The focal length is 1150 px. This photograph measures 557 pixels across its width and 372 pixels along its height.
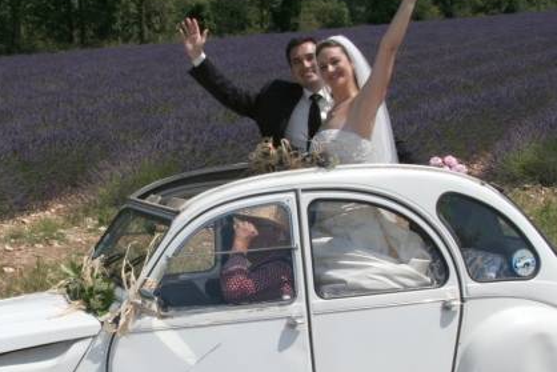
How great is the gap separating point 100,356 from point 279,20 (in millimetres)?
70534

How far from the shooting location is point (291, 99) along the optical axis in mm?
5860

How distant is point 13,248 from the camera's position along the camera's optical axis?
9.64 metres

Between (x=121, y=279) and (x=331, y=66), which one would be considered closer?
(x=121, y=279)

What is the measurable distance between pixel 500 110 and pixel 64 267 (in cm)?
1171

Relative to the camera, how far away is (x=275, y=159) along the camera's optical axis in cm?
487

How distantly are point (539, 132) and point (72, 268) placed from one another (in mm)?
9669

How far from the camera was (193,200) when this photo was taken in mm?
4429

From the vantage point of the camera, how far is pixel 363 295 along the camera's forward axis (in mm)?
4345

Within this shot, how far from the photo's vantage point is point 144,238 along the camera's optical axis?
180 inches

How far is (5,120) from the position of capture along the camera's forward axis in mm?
16555

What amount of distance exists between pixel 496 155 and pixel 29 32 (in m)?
53.2

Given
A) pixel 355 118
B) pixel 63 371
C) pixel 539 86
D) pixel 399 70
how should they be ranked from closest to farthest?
pixel 63 371, pixel 355 118, pixel 539 86, pixel 399 70

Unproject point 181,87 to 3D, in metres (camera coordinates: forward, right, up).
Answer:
(21.19, -1.77, 1.80)

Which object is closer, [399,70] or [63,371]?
[63,371]

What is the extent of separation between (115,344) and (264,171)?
115cm

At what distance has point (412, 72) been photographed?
906 inches

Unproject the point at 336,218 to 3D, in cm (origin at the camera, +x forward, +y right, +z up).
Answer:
(446, 22, -12)

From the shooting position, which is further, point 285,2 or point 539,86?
point 285,2

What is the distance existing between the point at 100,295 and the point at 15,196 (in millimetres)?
7151

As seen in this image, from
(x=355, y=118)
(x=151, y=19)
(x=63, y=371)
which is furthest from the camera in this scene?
(x=151, y=19)

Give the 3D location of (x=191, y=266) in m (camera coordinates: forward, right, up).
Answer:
(4.25, -0.32, -0.30)

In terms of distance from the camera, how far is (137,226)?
4.65 metres
